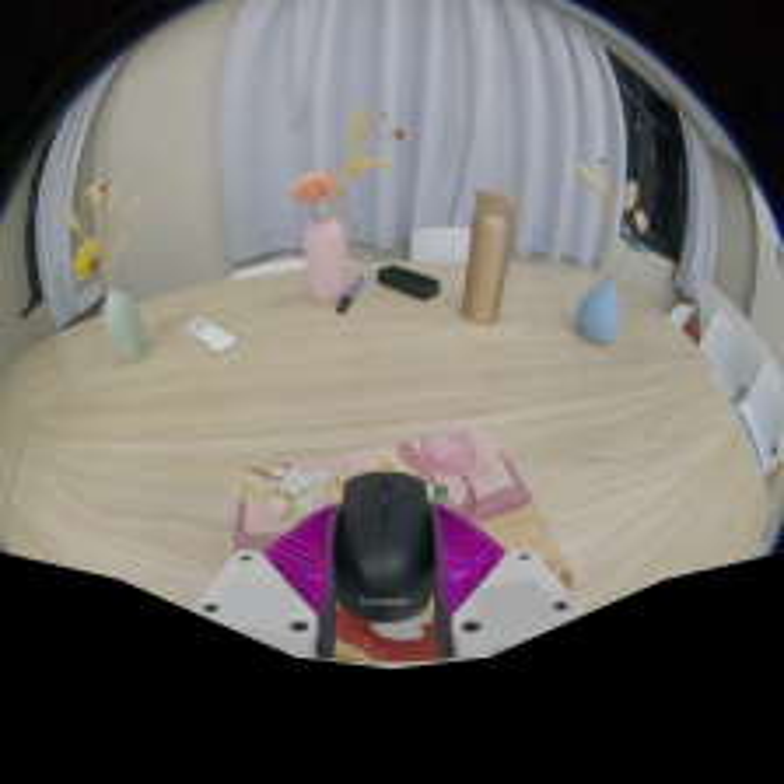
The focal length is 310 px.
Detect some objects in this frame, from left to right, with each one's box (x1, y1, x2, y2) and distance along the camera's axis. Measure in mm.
- white remote control: [186, 318, 234, 354], 425 mm
- floral mouse pad: [234, 430, 578, 665], 267 mm
- orange flower: [290, 172, 332, 203], 352 mm
- pink vase: [304, 220, 346, 304], 429 mm
- white chair: [410, 228, 472, 262], 986 mm
- brown bottle: [462, 192, 518, 326], 358 mm
- blue vase: [578, 276, 620, 343], 415 mm

